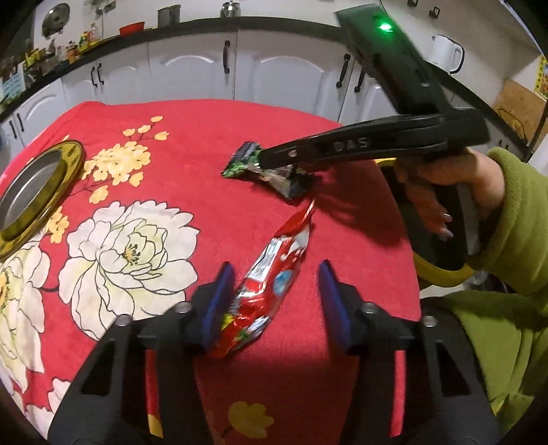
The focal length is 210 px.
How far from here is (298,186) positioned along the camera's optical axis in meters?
0.162

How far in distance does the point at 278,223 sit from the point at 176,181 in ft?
0.301

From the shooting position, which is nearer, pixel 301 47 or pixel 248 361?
pixel 248 361

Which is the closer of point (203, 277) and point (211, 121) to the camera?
point (203, 277)

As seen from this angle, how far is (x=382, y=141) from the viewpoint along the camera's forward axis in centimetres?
9.4

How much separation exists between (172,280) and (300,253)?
0.251 ft

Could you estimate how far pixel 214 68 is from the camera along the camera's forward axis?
23.60 inches

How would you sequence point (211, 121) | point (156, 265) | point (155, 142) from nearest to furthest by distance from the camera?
point (156, 265)
point (155, 142)
point (211, 121)

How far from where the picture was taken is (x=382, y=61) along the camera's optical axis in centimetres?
8.5

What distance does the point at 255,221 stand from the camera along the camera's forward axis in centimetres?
14.4

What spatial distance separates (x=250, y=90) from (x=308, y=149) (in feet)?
2.232

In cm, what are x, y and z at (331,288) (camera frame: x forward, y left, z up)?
(9.8, -2.8, -3.5)

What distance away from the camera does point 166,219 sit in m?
0.135

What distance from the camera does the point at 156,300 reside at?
9.8 centimetres

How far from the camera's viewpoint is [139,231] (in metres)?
0.126

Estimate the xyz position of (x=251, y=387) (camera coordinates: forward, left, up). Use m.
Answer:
(0.078, 0.011, -0.082)

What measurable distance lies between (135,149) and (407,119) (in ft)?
0.775
